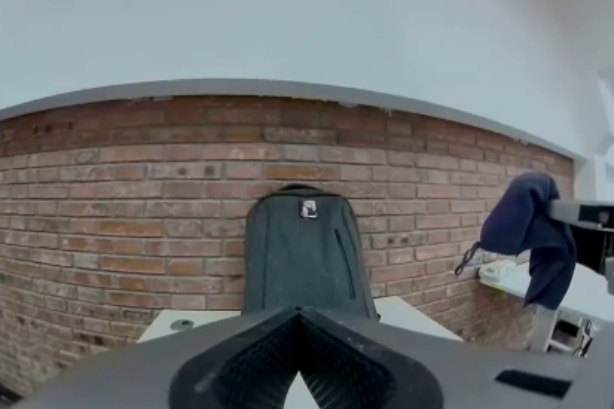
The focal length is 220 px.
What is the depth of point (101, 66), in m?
0.454
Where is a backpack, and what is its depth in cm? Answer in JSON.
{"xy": [304, 240], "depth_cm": 49.5}
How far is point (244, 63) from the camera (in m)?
0.515
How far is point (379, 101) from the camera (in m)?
0.641
